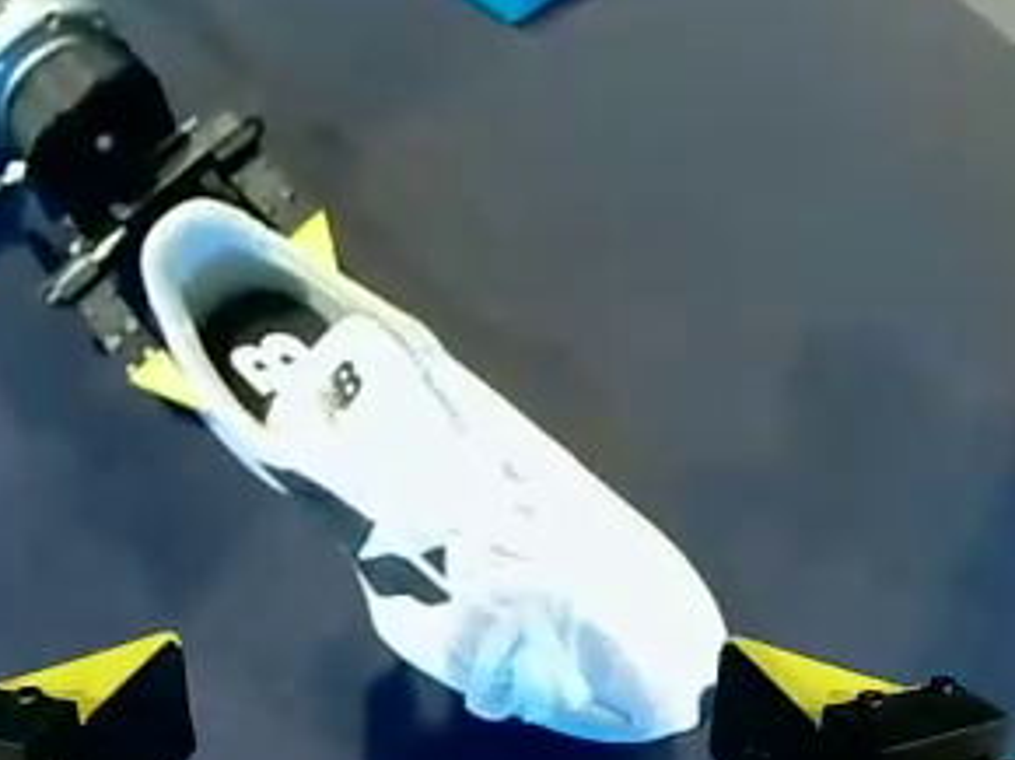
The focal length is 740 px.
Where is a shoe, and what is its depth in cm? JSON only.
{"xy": [519, 586], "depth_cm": 24.3}
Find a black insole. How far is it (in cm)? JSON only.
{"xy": [246, 316], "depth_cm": 32.4}
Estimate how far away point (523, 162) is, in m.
0.39
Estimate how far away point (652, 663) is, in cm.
24.8
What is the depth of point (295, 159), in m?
0.40
